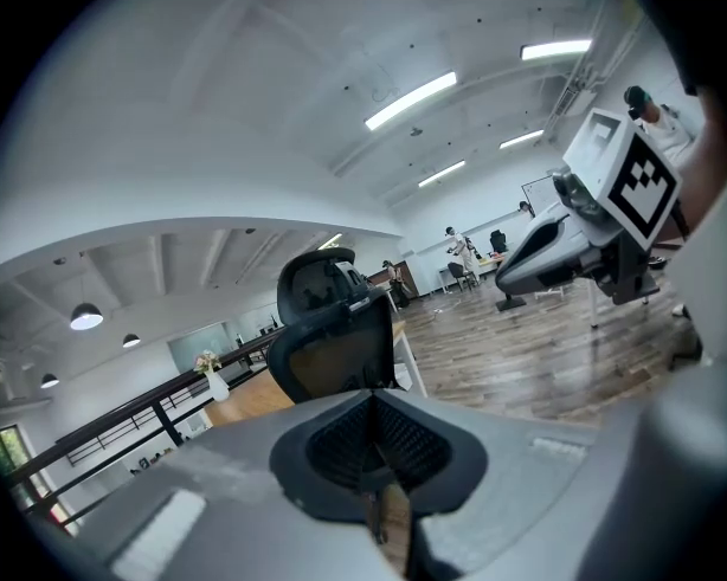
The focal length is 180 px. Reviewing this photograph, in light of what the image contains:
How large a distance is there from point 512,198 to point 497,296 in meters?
3.123

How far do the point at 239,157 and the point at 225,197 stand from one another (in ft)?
2.179

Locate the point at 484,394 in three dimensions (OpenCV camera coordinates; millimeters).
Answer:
(879, 750, 1025)

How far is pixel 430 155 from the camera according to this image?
3.536 metres

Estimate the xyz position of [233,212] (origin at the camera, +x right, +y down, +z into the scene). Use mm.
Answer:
(-1248, -765, 1444)

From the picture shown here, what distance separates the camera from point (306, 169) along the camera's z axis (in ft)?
8.226

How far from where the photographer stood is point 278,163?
6.753 ft

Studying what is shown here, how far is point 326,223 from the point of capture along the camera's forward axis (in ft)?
8.410

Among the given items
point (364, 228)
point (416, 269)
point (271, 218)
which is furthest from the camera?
point (416, 269)

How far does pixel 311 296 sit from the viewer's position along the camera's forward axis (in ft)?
1.503

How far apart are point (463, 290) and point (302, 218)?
13.617ft

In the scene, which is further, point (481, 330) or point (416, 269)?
point (416, 269)

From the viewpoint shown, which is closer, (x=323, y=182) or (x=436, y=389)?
(x=436, y=389)

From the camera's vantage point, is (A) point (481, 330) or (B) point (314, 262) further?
(A) point (481, 330)

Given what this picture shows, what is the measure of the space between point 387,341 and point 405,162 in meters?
4.371

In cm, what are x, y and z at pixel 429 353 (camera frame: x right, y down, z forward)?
(81.9, 78.0, 207.1)

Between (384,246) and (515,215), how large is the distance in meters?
3.789

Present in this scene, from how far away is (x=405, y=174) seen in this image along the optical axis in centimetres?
407.9

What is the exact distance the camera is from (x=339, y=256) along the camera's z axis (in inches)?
20.89

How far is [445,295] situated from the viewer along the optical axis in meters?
4.744

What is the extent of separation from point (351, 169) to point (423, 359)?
3.465m

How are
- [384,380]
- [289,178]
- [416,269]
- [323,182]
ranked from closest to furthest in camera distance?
[384,380] < [289,178] < [323,182] < [416,269]

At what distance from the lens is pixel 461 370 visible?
144.3 centimetres
